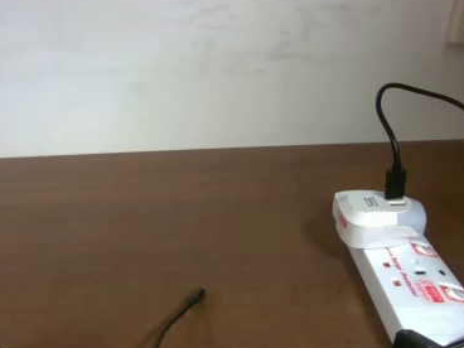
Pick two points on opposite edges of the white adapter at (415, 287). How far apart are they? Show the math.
Real size ≈ 14.3 cm
Endpoints: (358, 191), (447, 342)
Size in the image = √((447 - 358)² + (342 - 191)²) = 175 px
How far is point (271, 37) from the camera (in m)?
0.546
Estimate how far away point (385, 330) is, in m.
0.309
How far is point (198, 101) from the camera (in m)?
0.591
